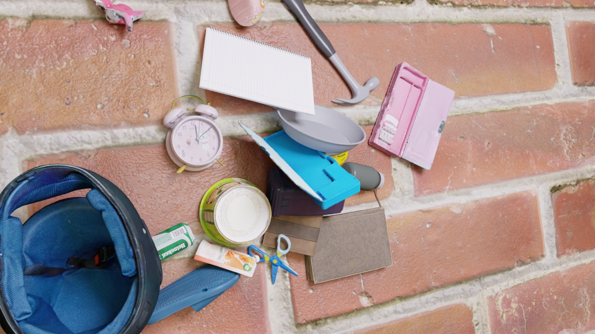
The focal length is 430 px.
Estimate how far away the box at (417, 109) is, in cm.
108.5
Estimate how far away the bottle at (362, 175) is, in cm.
100.6
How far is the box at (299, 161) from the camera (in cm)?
86.2
